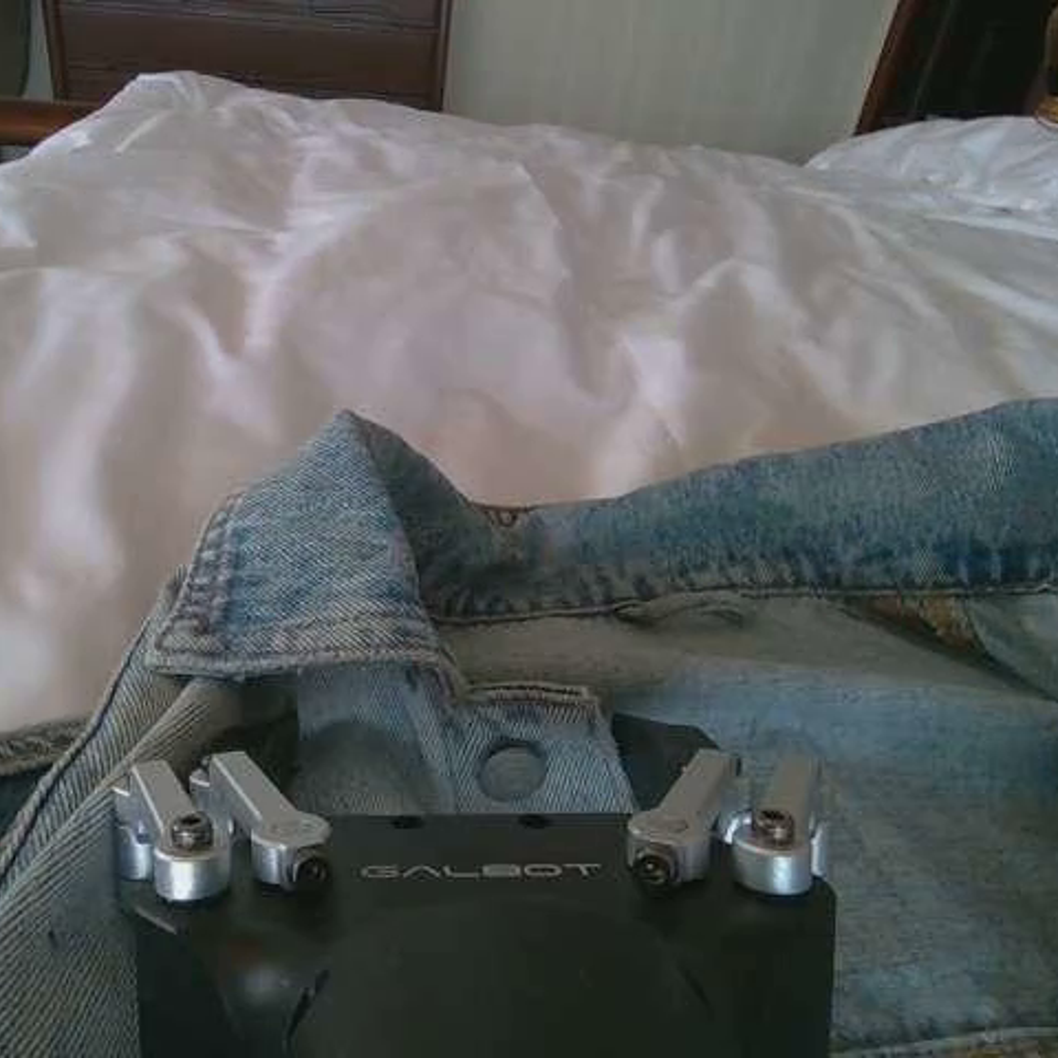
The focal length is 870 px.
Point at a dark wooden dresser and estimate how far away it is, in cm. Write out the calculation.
Location: (382, 49)
Edge pixels: (51, 55), (446, 55)
Size in pixels = 446 - 51 = 395 px
Actual size ≈ 113.1 cm
Distance from the camera = focal length × actual size / size in pixels = 870 × 113.1 / 395 = 249.1 cm
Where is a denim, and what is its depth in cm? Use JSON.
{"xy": [880, 607], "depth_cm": 28.6}
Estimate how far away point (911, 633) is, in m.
0.285
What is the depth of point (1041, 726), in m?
0.216
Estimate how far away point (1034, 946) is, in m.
0.187
